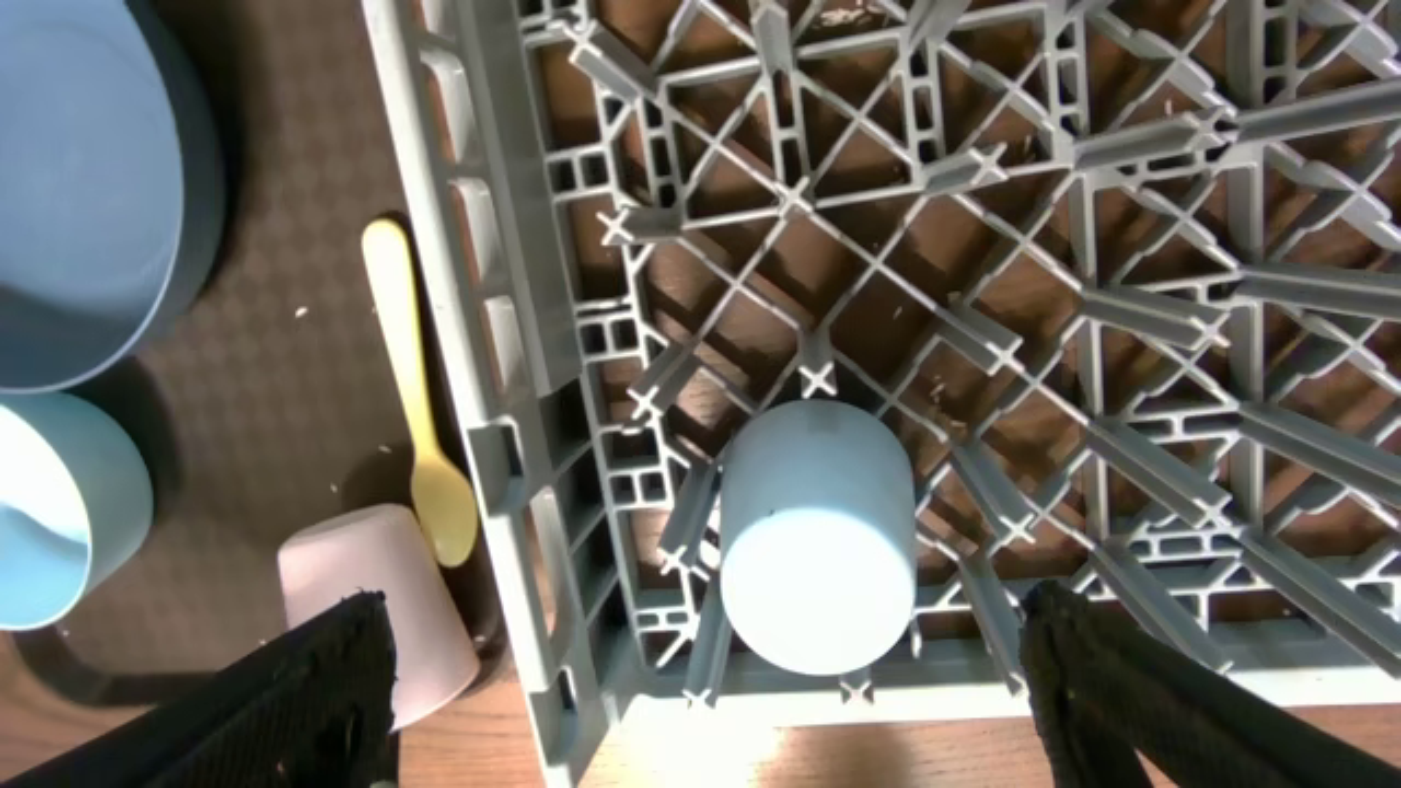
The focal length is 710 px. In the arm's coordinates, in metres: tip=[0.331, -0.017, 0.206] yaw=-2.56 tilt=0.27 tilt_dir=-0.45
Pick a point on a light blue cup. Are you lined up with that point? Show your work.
Light blue cup: at (75, 480)
Going straight down, the gripper lands at: (767, 374)
Gap right in the image ≈ -0.306 m
Gap up in the image ≈ -0.050 m
Image right, in the arm's axes = (cos(yaw), sin(yaw)) = (cos(-2.56), sin(-2.56)) = (-0.836, -0.549)
Image up, in the arm's axes = (-sin(yaw), cos(yaw)) = (0.549, -0.836)
Move = gap right × image right + gap up × image up = -0.306 × (-0.836, -0.549) + (-0.050) × (0.549, -0.836) = (0.228, 0.210) m
Target = tip + move = (0.331, -0.017) + (0.228, 0.210) = (0.559, 0.193) m
Length of the move = √(0.228² + 0.210²) = 0.310 m
Lined up (within 0.02 m)? 0.310 ≥ 0.02, so no
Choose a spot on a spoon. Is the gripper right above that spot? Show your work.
Spoon: at (445, 500)
Going straight down, the gripper lands at: (767, 374)
Gap right in the image ≈ -0.149 m
Gap up in the image ≈ -0.064 m
Image right, in the arm's axes = (cos(yaw), sin(yaw)) = (cos(-2.56), sin(-2.56)) = (-0.836, -0.549)
Image up, in the arm's axes = (-sin(yaw), cos(yaw)) = (0.549, -0.836)
Move = gap right × image right + gap up × image up = -0.149 × (-0.836, -0.549) + (-0.064) × (0.549, -0.836) = (0.089, 0.135) m
Target = tip + move = (0.331, -0.017) + (0.089, 0.135) = (0.420, 0.118) m
Length of the move = √(0.089² + 0.135²) = 0.162 m
Lined up (within 0.02 m)? 0.162 ≥ 0.02, so no
